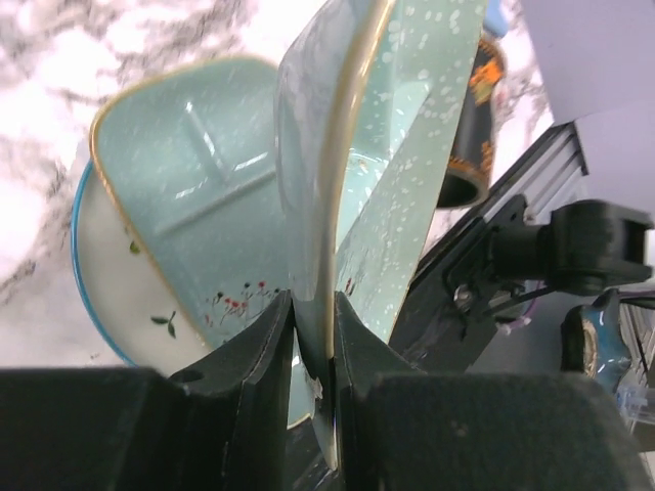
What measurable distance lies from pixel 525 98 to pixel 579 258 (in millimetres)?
289

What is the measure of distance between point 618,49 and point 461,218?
0.344 metres

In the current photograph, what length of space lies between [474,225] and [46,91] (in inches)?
16.04

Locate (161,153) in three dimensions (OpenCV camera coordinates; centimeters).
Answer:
(-9.2, -5.2, 21.7)

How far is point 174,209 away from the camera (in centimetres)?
22.0

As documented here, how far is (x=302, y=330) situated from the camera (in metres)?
0.122

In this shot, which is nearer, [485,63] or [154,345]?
[154,345]

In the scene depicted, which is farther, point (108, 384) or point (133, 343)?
point (133, 343)

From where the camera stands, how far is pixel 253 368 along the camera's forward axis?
0.078m

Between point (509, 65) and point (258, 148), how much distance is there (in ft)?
1.398

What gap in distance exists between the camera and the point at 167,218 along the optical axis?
0.707ft

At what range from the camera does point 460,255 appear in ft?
1.442

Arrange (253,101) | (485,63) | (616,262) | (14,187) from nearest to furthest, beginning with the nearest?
(14,187)
(253,101)
(485,63)
(616,262)

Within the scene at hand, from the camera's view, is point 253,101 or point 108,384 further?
point 253,101

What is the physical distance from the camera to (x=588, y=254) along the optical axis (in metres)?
0.361

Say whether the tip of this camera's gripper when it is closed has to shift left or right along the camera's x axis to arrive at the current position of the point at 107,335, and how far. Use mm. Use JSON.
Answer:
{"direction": "left", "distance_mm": 110}

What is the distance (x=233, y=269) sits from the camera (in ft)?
0.810

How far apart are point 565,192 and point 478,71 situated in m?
0.411

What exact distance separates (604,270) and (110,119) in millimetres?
395

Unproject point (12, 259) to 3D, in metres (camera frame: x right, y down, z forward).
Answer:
(-0.164, 0.005, 0.205)

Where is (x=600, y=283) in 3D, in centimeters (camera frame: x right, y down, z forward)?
(24.9, 3.1, 36.6)

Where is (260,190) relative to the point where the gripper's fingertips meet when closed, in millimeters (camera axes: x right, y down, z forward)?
(-38, -57, 109)

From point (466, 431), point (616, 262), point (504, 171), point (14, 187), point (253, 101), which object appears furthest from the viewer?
point (504, 171)

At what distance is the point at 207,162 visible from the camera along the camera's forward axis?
23.8cm

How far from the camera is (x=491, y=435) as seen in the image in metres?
0.030

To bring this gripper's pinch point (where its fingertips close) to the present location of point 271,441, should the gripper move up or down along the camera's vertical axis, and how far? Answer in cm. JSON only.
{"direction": "down", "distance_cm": 2.1}

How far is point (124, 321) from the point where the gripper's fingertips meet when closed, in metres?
0.130
